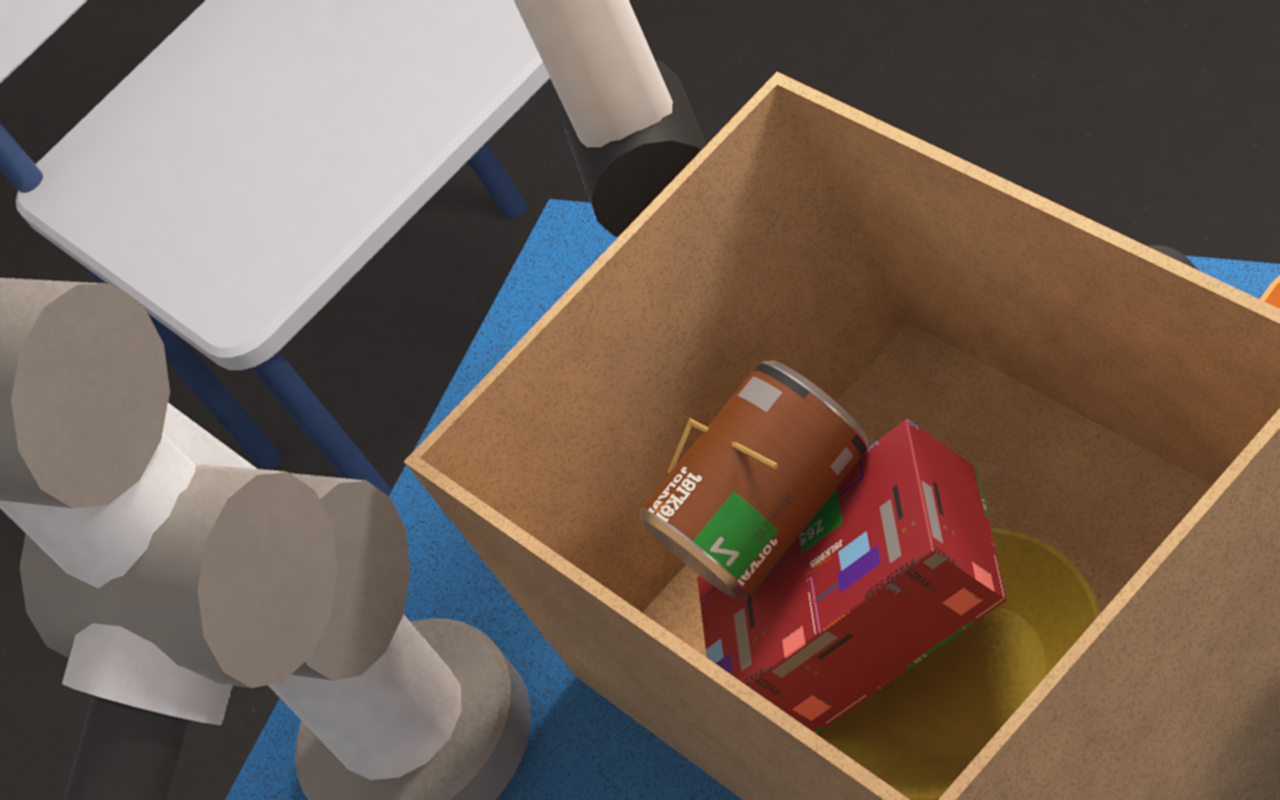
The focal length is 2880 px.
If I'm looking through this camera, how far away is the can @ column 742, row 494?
roughly 149 cm
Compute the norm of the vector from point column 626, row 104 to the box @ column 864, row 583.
roughly 32 cm
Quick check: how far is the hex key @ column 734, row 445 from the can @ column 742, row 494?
roughly 3 cm
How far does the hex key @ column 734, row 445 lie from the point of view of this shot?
roughly 150 cm
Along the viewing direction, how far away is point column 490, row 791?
roughly 164 cm
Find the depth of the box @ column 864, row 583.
roughly 148 cm
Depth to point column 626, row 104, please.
roughly 161 cm
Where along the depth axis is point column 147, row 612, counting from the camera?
roughly 139 cm
